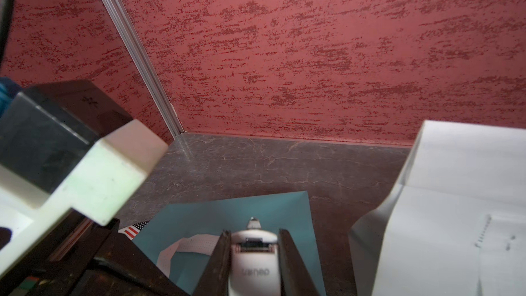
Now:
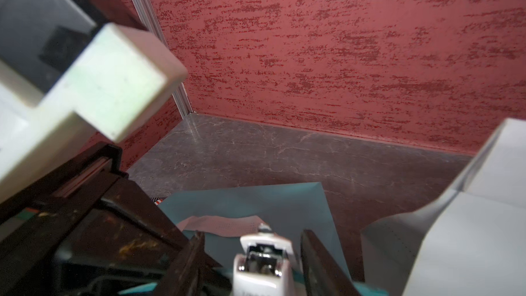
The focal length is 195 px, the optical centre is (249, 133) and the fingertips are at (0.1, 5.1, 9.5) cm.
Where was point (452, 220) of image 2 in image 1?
[403, 211]
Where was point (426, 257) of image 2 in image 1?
[390, 246]
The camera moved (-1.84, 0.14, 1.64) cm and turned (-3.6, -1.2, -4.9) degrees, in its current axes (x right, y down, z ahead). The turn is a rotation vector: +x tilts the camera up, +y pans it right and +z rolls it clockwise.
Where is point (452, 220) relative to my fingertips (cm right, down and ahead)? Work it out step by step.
Match in image 1: (403, 211)
Lens distortion: small
With the camera's turn undone = (403, 211) rotated by (3.6, 1.2, 4.9) degrees = (399, 211)
Shift in x = 399 - 452 = -53 px
Pixels from centre = 399 - 249 = 150 px
Depth = (focal length * move right - pixels from centre * move ahead) / shift = (195 * (-1.84) - 150 * 1.64) / (-53) = (-358.8 - 246) / (-53) = -604.8 / (-53) = 11.4 cm
Right of the camera ~ 11.8 cm
Down from the camera ~ 4.8 cm
Offset = (right, down, depth) - fingertips = (11.8, 4.8, 11.4) - (0.1, 5.1, 9.5) = (11.7, -0.3, 1.9) cm
Between the fingers? no
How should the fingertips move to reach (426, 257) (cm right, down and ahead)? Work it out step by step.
Match in image 1: (390, 246)
Lens distortion: small
With the camera's turn undone = (390, 246) rotated by (3.6, 1.2, 4.9) degrees = (382, 243)
Shift in x = 382 - 426 = -44 px
Pixels from centre = 382 - 249 = 133 px
Depth = (focal length * move right - pixels from centre * move ahead) / shift = (195 * (-1.84) - 133 * 1.64) / (-44) = (-358.8 - 218.12) / (-44) = -576.92 / (-44) = 13.1 cm
Right of the camera ~ 11.9 cm
Down from the camera ~ 7.8 cm
Offset = (right, down, depth) - fingertips = (11.9, 7.8, 13.1) - (0.1, 5.1, 9.5) = (11.8, 2.7, 3.6) cm
Between the fingers? no
